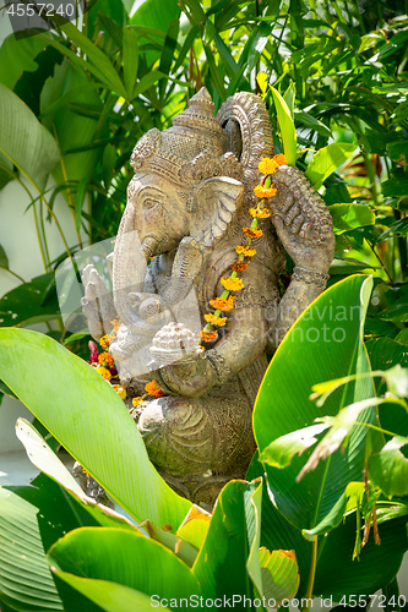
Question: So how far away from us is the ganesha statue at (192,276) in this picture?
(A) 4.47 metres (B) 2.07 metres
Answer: B

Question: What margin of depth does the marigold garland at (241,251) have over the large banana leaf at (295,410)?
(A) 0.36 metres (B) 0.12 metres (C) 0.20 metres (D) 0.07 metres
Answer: A

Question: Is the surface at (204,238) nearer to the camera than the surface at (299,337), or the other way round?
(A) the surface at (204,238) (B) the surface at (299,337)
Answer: B

